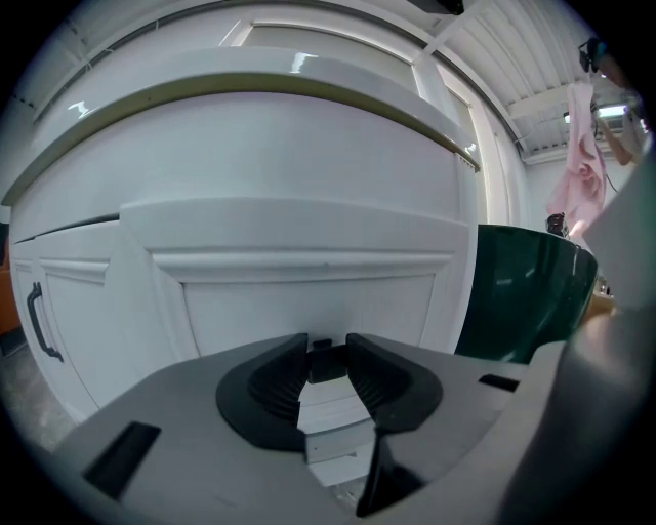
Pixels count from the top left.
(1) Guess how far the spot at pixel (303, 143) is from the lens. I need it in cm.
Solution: roughly 8.8 centimeters
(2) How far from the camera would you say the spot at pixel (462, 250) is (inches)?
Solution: roughly 4.8 inches
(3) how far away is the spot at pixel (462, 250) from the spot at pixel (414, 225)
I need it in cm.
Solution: roughly 7.0 centimeters
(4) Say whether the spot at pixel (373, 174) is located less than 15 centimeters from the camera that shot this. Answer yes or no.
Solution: yes
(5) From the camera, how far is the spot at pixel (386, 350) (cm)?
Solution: roughly 7.4 centimeters
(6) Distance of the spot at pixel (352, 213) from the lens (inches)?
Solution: roughly 3.7 inches
